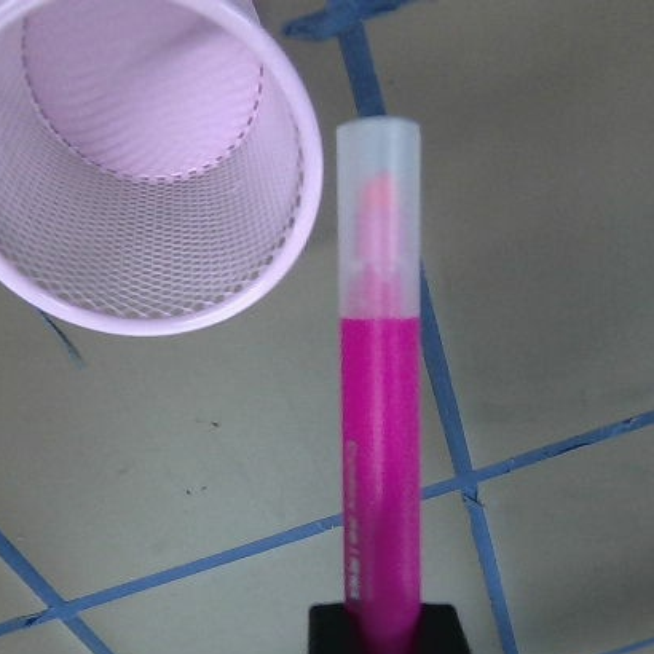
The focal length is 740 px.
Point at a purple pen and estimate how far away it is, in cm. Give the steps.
Position in the image: (378, 147)
Opposite edges: (344, 441), (419, 440)
Span in pixels = √((419 - 344)² + (441 - 440)²) = 75 px
True span ≈ 1.4 cm
Depth = focal length × true span / span in pixels = 740 × 1.4 / 75 = 13.8 cm
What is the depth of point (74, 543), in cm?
38.8
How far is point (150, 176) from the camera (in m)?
0.264
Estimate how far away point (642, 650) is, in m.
0.554
